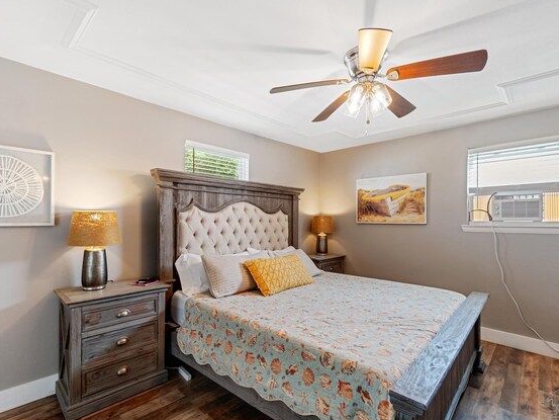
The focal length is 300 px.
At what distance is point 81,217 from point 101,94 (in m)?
1.14

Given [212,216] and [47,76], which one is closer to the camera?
[47,76]

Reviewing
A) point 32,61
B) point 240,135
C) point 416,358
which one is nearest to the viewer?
point 416,358

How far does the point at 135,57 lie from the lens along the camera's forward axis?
2.15 m

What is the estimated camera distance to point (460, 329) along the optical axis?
6.26 ft

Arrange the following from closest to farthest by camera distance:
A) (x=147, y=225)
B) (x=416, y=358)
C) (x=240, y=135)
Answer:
(x=416, y=358)
(x=147, y=225)
(x=240, y=135)

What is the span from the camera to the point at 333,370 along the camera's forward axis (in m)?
1.48

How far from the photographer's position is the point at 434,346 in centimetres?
165

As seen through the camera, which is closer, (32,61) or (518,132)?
(32,61)

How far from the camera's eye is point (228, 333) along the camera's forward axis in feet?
6.79

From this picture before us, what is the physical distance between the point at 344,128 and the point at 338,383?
2933mm

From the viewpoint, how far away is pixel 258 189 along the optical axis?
12.0 feet

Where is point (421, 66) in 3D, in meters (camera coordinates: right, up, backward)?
(0.81, 0.82, -1.69)

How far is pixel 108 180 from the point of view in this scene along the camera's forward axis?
8.63ft

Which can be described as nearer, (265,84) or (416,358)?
(416,358)

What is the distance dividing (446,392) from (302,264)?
167cm

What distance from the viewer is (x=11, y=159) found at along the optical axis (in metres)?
2.15

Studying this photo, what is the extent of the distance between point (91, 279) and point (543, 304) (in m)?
4.16

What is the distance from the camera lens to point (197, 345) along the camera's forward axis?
7.50 ft

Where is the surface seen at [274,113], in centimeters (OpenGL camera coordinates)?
(-5, 105, -323)

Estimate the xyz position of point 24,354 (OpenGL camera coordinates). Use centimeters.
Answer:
(-188, -107, -220)

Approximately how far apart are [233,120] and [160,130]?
0.81 meters

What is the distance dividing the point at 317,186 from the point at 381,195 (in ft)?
3.69
